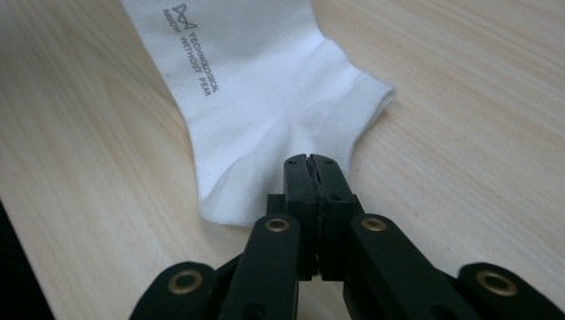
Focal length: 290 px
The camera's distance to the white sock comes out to 14 cm.
